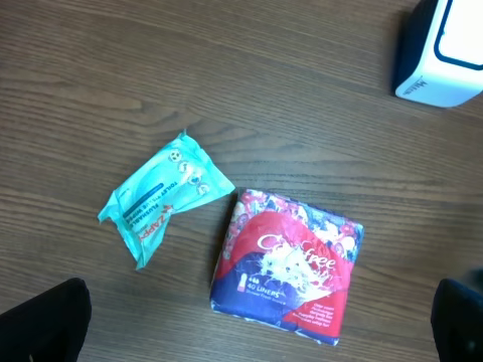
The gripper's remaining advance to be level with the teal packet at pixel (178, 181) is 0.22m.
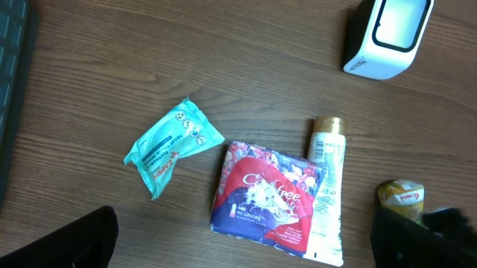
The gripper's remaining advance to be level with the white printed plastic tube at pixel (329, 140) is 0.23m.
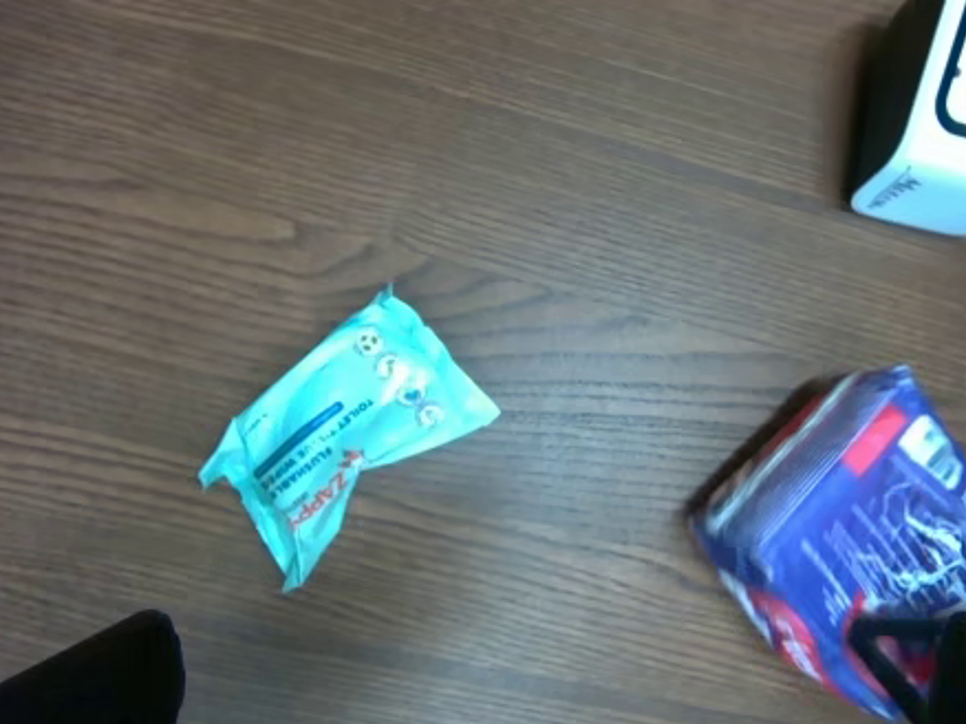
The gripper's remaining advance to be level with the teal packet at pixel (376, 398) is 0.22m.
